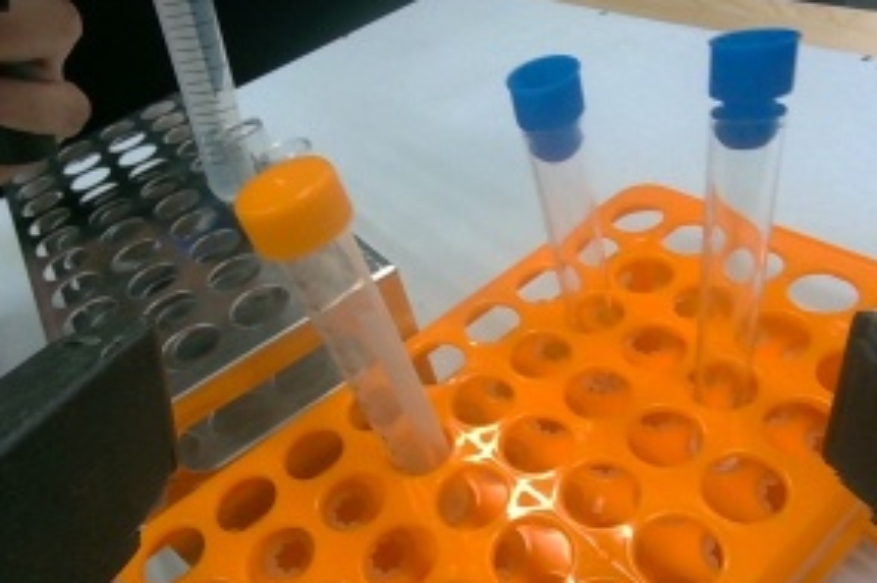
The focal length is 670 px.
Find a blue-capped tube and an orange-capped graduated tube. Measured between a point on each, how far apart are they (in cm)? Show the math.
Blue-capped tube: pixel (750, 65), depth ≈ 12.4 cm
Orange-capped graduated tube: pixel (291, 209), depth ≈ 12.0 cm
Gap across the image ≈ 9.0 cm
Depth gap = 12.4 − 12.0 = 0.4 cm
Straight-line distance = √(gap across the image² + depth gap²) = √(9.0² + 0.4²) = 9.0 cm
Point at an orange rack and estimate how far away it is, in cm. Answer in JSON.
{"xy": [579, 572], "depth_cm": 14.4}
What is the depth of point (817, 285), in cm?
21.0
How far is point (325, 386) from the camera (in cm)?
21.0
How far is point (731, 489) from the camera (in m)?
0.155
